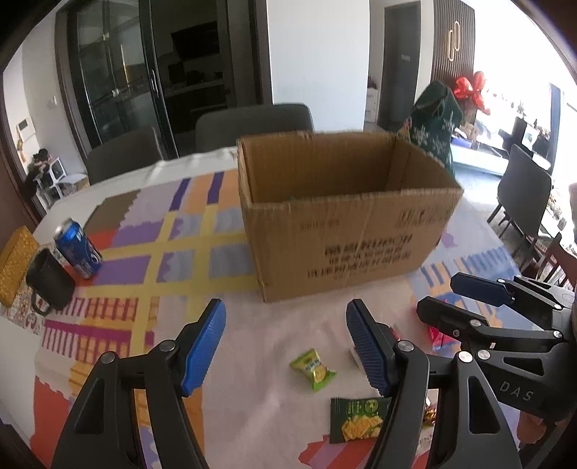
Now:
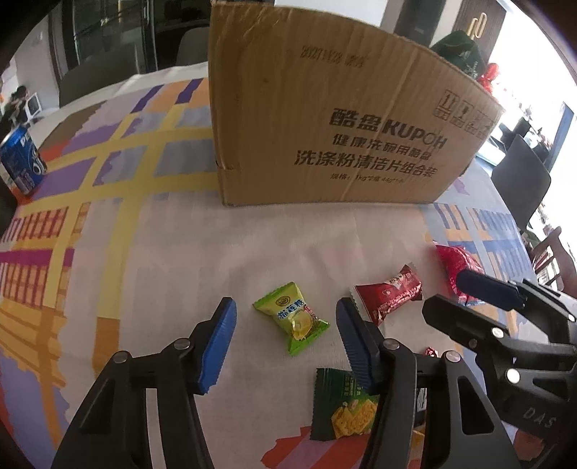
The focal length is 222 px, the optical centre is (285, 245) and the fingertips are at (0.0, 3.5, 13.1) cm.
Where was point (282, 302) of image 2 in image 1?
[307, 361]
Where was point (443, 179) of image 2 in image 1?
[420, 254]
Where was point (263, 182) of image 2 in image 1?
[289, 288]
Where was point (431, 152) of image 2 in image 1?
[402, 245]
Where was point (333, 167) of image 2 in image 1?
[333, 274]
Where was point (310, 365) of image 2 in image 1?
[326, 397]
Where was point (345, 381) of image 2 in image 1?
[348, 405]
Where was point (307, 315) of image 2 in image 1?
[322, 367]
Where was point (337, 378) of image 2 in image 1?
[343, 404]
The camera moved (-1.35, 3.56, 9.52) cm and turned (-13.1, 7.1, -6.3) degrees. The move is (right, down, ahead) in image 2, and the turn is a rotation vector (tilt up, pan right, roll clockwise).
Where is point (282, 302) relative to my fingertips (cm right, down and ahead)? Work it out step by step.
Match in image 1: (307, 361)
Lens distortion: large, but it mostly cancels out here
Corrected for the turn = (307, 361) rotated by (13.1, -7.1, 6.3) degrees = (270, 302)
Parallax in x = 270 - 282 = -12 px
Pixels from centre = 270 - 285 = -15 px
Depth = (focal length × move right - pixels from centre × move ahead) / parallax = (222 × (-1.35) - (-15) × 9.52) / (-12) = (-299.7 - (-142.8)) / (-12) = -156.9 / (-12) = 13.1 cm
Right of the camera = (x - centre x) × depth / focal length = (282 - 285) × 13.1 / 222 = -0.2 cm
Down from the camera = (y - centre y) × depth / focal length = (302 - 245) × 13.1 / 222 = 3.4 cm
From the fingertips = (right, down, depth) - fingertips = (-0.2, 3.4, 13.1) - (0.0, 3.5, 13.1) = (-0.2, -0.1, 0.0) cm
Is that point where the fingertips would close? yes
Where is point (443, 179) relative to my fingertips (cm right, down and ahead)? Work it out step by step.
Match in image 1: (420, 254)
Lens distortion: too large to triangulate
Depth by eye ≈ 17.4 cm
Right of the camera ≈ 15.7 cm
Down from the camera ≈ -6.6 cm
From the fingertips = (right, down, depth) - fingertips = (15.7, -6.6, 17.4) - (0.0, 3.5, 13.1) = (15.7, -10.1, 4.3) cm
Is that point where the fingertips would close? no
